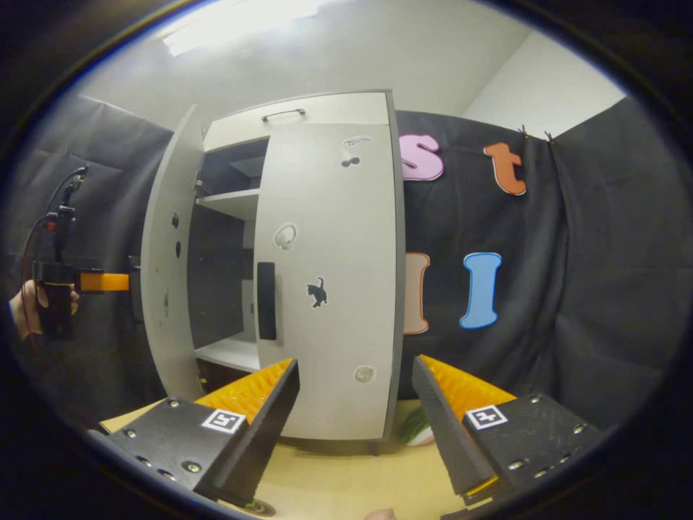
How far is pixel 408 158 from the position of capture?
0.772 metres

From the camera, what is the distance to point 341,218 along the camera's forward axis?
1.396ft

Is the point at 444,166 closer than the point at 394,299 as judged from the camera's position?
No

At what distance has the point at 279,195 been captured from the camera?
0.444m

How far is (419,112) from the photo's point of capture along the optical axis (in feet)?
2.565

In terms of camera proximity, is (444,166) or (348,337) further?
(444,166)

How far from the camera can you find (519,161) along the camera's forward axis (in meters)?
0.693

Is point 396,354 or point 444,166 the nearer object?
point 396,354

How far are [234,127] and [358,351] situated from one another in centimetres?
69.8

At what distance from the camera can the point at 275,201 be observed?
0.444 meters

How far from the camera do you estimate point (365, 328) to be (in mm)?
407

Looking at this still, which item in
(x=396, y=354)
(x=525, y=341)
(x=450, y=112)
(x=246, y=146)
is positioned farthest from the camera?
(x=450, y=112)

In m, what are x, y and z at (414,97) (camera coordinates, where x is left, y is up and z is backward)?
(-0.589, 1.648, -1.510)

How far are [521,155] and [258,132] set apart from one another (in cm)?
101.6

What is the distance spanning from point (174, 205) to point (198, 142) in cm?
21.2

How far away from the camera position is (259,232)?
443mm

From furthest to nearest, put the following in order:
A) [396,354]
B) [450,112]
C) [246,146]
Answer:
1. [450,112]
2. [246,146]
3. [396,354]

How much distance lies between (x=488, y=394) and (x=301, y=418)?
1.638ft

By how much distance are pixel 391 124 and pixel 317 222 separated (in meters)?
0.305

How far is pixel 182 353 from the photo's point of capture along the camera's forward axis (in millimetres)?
418

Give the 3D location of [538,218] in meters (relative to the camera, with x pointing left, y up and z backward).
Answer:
(-0.765, 0.197, -0.677)

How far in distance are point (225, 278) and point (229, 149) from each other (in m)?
0.423

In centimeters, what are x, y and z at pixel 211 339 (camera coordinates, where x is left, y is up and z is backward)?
(39.2, -25.7, -54.9)
